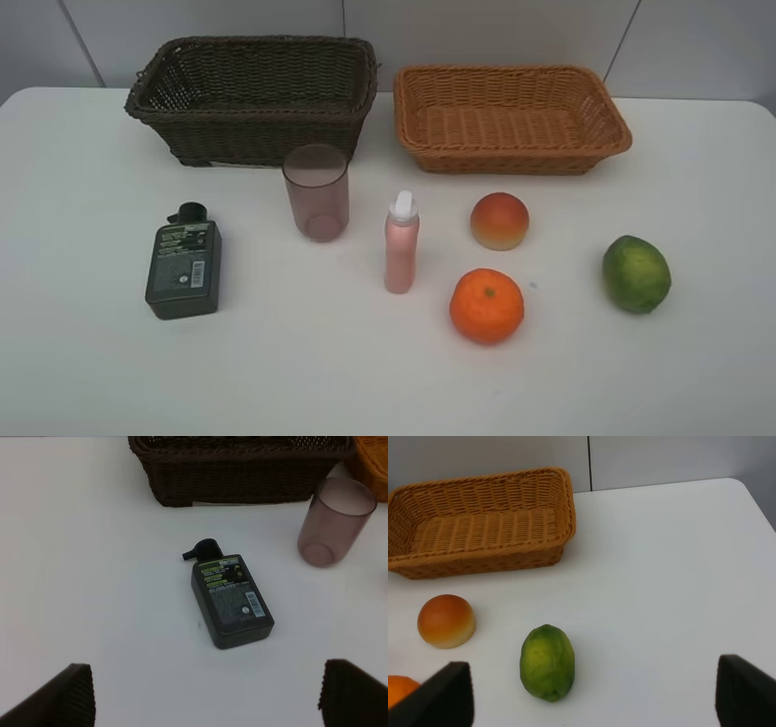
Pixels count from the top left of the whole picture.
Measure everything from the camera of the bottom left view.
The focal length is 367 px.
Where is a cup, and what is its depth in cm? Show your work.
Pixel: (335, 521)
Edges: (306, 562), (357, 481)
Size in pixels = √((357 - 306)² + (562 - 481)²) = 96 px
Real size ≈ 11.3 cm
Distance from the camera = focal length × real size / size in pixels = 367 × 11.3 / 96 = 43.2 cm
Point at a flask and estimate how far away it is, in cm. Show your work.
Pixel: (230, 598)
Edges: (197, 603), (253, 581)
Size in pixels = √((253 - 197)² + (603 - 581)²) = 60 px
Real size ≈ 6.8 cm
Distance from the camera = focal length × real size / size in pixels = 367 × 6.8 / 60 = 41.6 cm
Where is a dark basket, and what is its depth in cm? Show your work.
Pixel: (242, 472)
Edges: (145, 471), (330, 471)
Size in pixels = 330 - 145 = 185 px
Real size ≈ 24.7 cm
Distance from the camera = focal length × real size / size in pixels = 367 × 24.7 / 185 = 49.0 cm
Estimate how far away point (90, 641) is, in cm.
39.6
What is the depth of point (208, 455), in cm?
44.6
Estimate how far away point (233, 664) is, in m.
0.391
